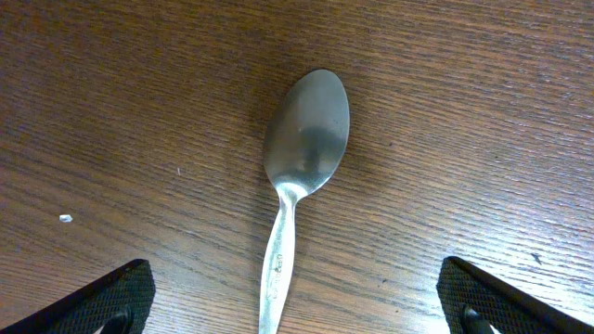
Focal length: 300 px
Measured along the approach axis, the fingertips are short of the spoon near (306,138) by 2.7 cm.
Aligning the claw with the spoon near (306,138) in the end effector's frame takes 0.4 cm right and 3.6 cm up.
